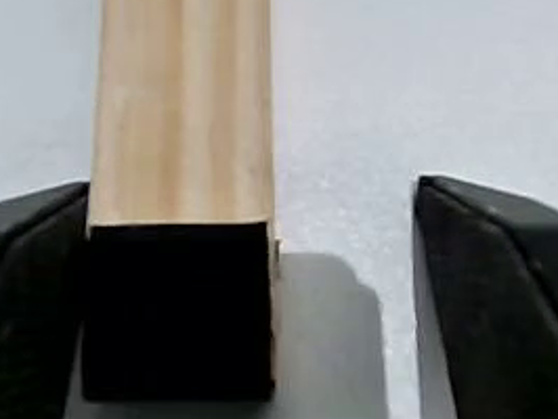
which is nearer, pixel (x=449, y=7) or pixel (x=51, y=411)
pixel (x=51, y=411)
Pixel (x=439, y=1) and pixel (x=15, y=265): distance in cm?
~8.3 centimetres
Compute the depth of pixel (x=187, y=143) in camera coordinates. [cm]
~9.1 centimetres
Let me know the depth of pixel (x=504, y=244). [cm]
~7.2 centimetres
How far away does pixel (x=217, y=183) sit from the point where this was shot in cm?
~8.9 centimetres
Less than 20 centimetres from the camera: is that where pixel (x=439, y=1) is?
yep
